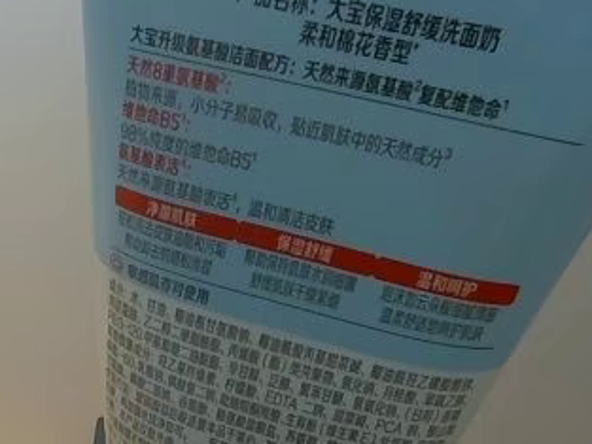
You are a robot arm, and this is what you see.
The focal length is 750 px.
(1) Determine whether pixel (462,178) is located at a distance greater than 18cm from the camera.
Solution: No.
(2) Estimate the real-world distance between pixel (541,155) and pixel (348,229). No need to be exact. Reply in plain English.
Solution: Estimated: 2cm.
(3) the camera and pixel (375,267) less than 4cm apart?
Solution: No.
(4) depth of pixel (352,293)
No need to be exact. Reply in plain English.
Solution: Looks like 10cm.
